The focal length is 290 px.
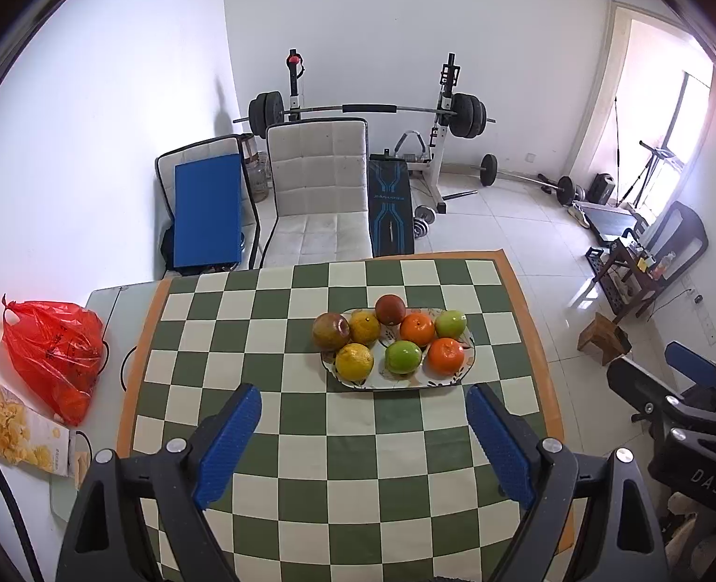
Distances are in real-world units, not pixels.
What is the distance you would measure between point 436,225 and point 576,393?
1.353m

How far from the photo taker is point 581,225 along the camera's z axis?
6.465ft

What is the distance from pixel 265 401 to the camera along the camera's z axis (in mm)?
449

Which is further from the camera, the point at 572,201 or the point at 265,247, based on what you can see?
the point at 572,201

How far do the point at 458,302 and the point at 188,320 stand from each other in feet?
1.904

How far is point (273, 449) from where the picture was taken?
0.398m

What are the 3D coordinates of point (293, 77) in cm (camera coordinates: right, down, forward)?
(-39.7, -132.0, 137.8)

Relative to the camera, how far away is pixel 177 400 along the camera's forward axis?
0.437 m

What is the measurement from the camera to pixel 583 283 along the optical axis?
61.32 inches

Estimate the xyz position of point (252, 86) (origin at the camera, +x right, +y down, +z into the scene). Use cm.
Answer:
(-77.1, -151.0, 161.6)

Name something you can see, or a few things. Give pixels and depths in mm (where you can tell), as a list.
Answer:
- oval patterned plate [470,357]: 471 mm
- snack box [23,432]
- weight bench [390,208]: 1668 mm
- white chair [317,189]: 1140 mm
- small wooden stool [603,336]: 1091 mm
- red plastic bag [55,348]

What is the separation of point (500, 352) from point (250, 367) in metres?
0.477

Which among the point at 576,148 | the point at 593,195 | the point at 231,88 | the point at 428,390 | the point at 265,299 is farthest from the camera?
the point at 593,195

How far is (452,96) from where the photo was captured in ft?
4.905

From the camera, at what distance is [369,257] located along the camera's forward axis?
3.441 ft

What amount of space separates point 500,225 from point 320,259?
58.17 inches

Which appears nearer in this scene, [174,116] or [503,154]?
[174,116]

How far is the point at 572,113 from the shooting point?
5.447ft
